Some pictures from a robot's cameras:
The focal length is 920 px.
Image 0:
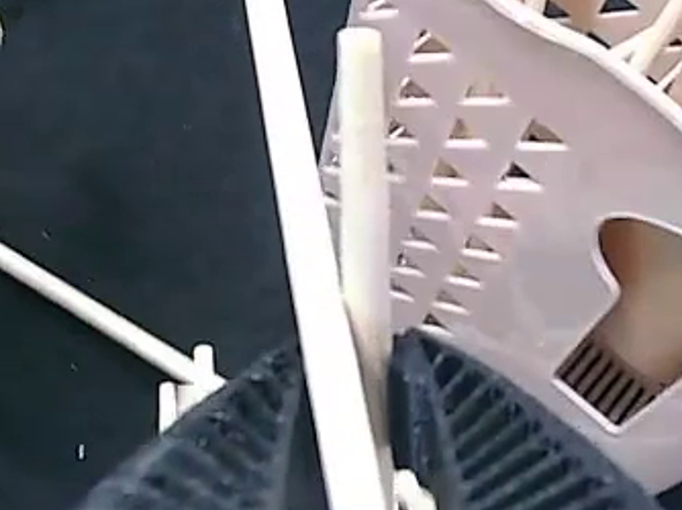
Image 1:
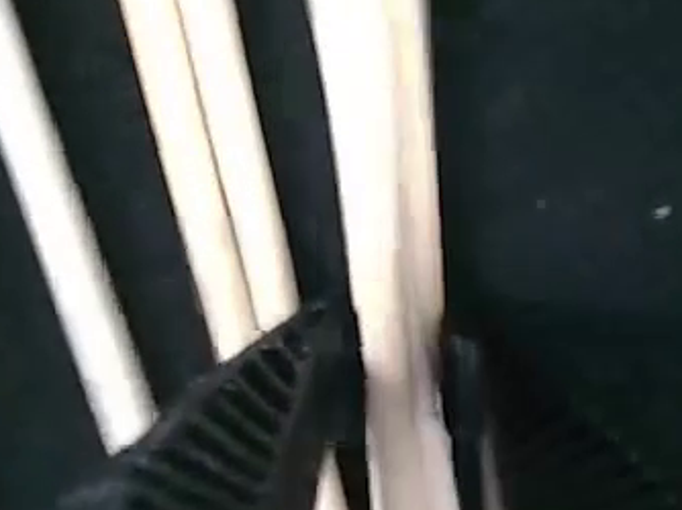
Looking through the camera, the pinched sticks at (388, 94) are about 4.2 inches away.
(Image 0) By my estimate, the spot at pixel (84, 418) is 10.7 inches from the camera.
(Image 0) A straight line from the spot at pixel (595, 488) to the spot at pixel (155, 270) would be 8.4 inches long.
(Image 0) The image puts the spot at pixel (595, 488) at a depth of 3.8 inches.
